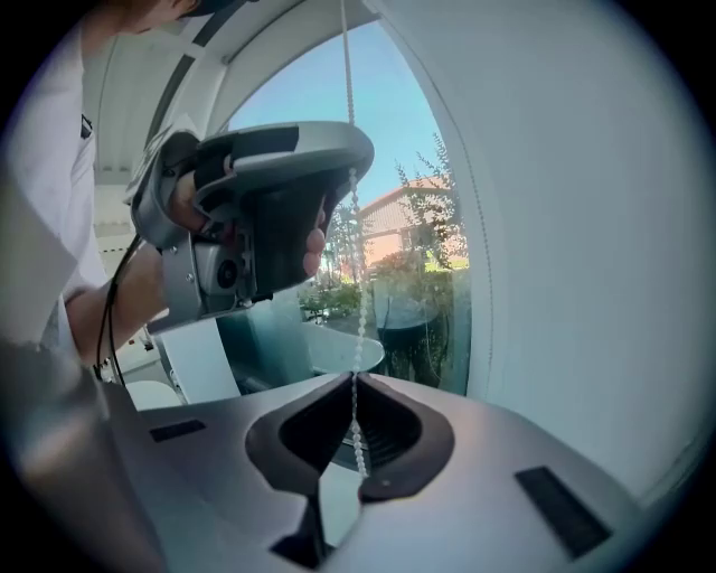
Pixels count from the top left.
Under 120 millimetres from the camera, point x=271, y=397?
Yes.

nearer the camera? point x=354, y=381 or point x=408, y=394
Point x=408, y=394.

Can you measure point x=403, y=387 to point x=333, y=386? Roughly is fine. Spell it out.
Thirty millimetres.

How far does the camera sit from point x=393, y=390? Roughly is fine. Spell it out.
Sixty-five millimetres.

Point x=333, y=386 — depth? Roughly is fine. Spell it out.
Sixty-eight millimetres.

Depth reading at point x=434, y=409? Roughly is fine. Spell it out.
Forty-nine millimetres.

